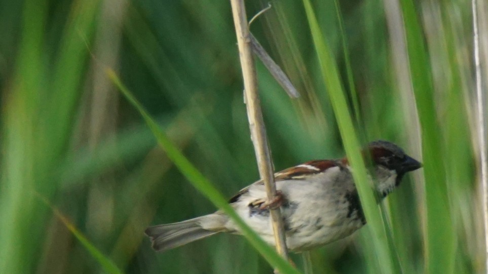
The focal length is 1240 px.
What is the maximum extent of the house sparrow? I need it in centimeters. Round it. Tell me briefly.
Best guess, 14 cm.

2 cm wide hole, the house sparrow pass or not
No

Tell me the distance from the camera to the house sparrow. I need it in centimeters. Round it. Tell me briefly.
Its depth is about 64 cm.

